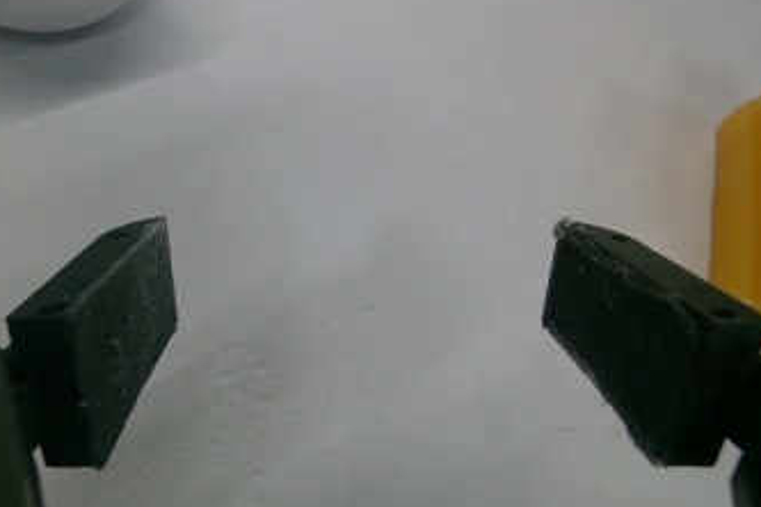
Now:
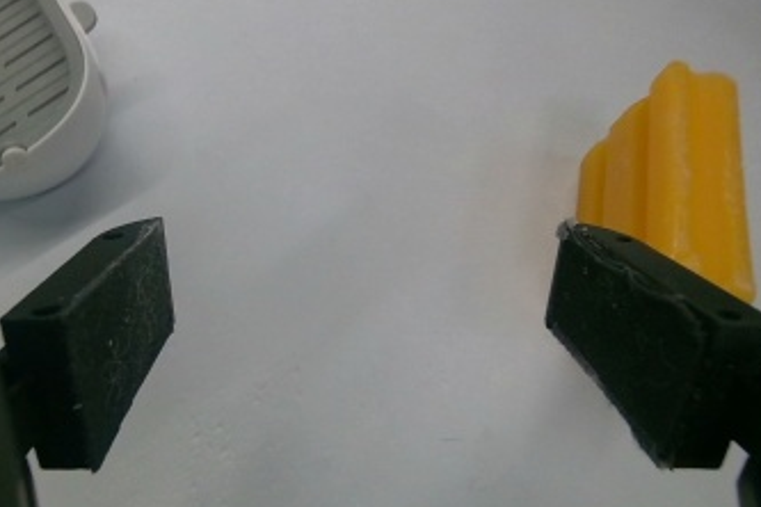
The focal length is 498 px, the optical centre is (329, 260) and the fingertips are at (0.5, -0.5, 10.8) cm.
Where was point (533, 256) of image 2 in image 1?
[666, 219]
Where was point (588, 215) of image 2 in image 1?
[741, 184]
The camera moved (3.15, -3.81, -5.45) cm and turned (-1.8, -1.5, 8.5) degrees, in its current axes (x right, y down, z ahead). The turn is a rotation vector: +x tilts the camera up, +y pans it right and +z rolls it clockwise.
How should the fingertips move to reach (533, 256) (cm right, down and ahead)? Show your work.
Match in image 1: (666, 219)
Lens distortion: small
Without the rotation = (666, 219) rotated by (1.8, 1.5, -8.5) degrees = (676, 151)
Shift in x = 676 - 533 = 143 px
Pixels from centre = 676 - 329 = 347 px
Depth = (focal length * move right - pixels from centre * move ahead) / shift = (498 * 3.15 - 347 * (-5.45)) / 143 = (1568.7 - (-1891.15)) / 143 = 3459.85 / 143 = 24.2 cm
Right of the camera = (x - centre x) * depth / focal length = (533 - 329) * 24.2 / 498 = 9.9 cm
Down from the camera = (y - centre y) * depth / focal length = (256 - 260) * 24.2 / 498 = -0.2 cm
Offset = (right, down, depth) - fingertips = (9.9, -0.2, 24.2) - (0.5, -0.5, 10.8) = (9.4, 0.3, 13.4) cm
If I closed now, would that point be between the fingertips? no
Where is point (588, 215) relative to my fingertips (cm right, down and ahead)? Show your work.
Match in image 1: (741, 184)
Lens distortion: small
Without the rotation = (741, 184) rotated by (1.8, 1.5, -8.5) degrees = (749, 103)
Shift in x = 749 - 588 = 161 px
Pixels from centre = 749 - 329 = 420 px
Depth = (focal length * move right - pixels from centre * move ahead) / shift = (498 * 3.15 - 420 * (-5.45)) / 161 = (1568.7 - (-2289)) / 161 = 3857.7 / 161 = 24.0 cm
Right of the camera = (x - centre x) * depth / focal length = (588 - 329) * 24.0 / 498 = 12.5 cm
Down from the camera = (y - centre y) * depth / focal length = (215 - 260) * 24.0 / 498 = -2.2 cm
Offset = (right, down, depth) - fingertips = (12.5, -2.2, 24.0) - (0.5, -0.5, 10.8) = (12.0, -1.7, 13.2) cm
If I closed now, would that point be between the fingertips? no
